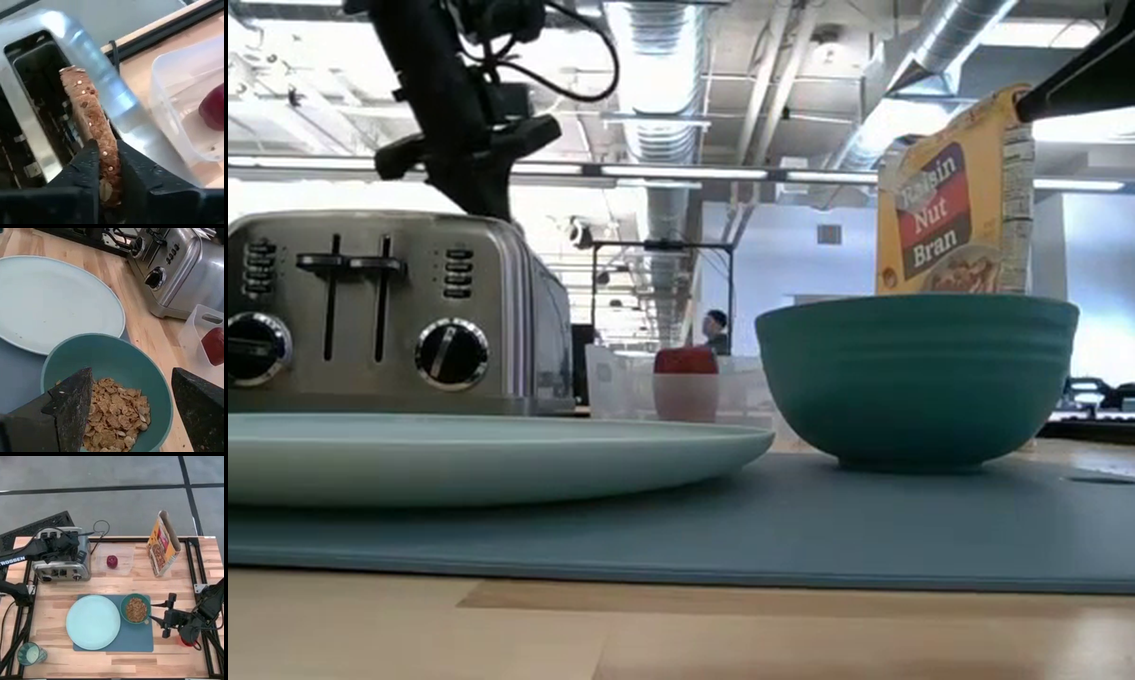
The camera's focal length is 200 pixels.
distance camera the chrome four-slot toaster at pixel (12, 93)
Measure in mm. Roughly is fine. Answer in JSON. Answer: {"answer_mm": 124}
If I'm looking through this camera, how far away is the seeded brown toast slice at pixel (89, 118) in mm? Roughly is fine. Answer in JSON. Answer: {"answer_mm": 105}
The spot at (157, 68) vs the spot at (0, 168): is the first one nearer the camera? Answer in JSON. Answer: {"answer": false}
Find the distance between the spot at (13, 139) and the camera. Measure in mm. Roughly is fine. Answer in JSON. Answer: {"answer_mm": 190}
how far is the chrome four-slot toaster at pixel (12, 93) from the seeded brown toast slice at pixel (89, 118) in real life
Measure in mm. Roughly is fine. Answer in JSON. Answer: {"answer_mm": 58}
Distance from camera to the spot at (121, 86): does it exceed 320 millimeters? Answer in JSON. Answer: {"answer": false}
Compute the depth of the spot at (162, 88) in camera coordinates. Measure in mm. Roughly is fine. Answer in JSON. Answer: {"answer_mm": 249}
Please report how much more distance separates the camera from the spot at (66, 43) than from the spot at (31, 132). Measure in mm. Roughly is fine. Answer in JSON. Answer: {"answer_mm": 24}
